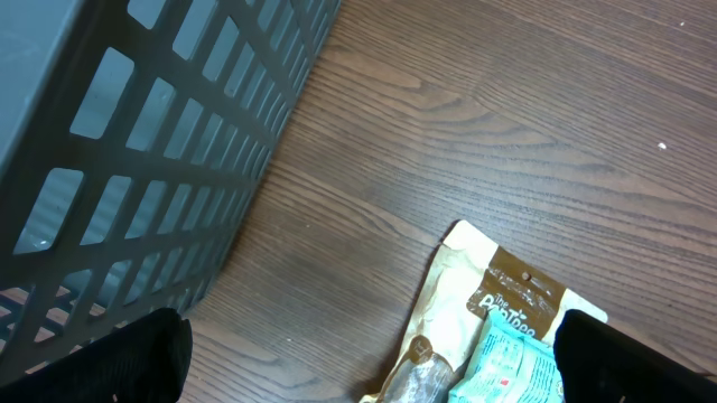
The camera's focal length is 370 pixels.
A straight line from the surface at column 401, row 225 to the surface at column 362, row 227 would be 1.4 inches long.
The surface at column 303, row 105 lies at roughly 13.3 inches from the camera.
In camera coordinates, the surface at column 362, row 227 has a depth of 13.0 inches.
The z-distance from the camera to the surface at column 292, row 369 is 13.0 inches.
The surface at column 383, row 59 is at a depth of 13.2 inches.
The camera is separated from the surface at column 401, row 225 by 12.9 inches.
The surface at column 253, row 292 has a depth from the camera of 13.1 inches.
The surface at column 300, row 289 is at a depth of 13.0 inches.
